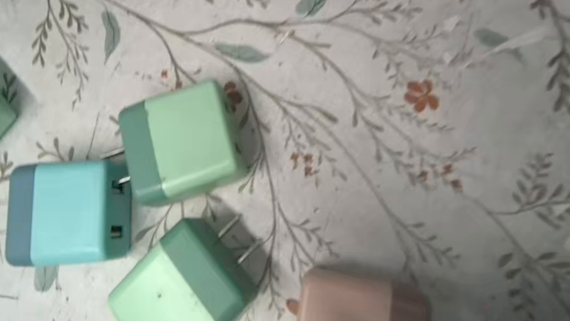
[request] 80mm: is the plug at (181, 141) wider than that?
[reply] nope
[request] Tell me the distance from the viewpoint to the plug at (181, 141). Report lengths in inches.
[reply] 6.8in
